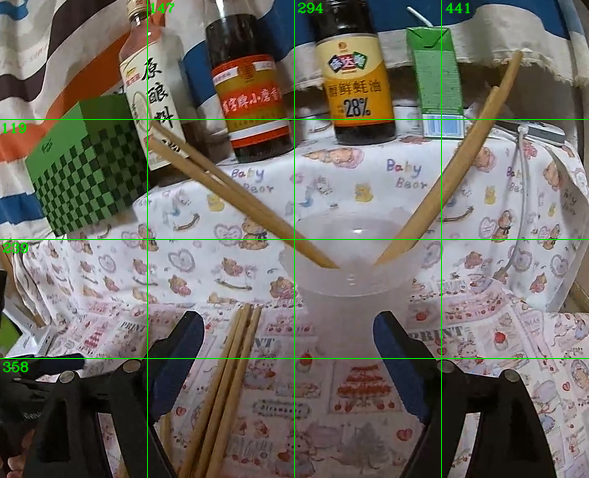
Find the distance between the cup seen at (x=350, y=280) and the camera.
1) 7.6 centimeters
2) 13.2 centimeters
2) 13.2 centimeters
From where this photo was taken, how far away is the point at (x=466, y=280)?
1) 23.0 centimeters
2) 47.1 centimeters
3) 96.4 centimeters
1) 23.0 centimeters
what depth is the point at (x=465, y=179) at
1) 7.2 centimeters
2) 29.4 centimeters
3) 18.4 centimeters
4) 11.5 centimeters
3) 18.4 centimeters
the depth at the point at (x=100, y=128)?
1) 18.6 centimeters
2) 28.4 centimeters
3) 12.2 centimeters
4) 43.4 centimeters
1) 18.6 centimeters
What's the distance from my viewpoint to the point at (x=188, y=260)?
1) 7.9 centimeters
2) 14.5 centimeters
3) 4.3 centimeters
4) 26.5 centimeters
4) 26.5 centimeters
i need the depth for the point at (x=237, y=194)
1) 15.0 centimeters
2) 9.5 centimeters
1) 15.0 centimeters
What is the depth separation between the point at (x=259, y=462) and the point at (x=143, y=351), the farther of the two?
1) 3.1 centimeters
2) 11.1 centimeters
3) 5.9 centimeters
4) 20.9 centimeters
2) 11.1 centimeters
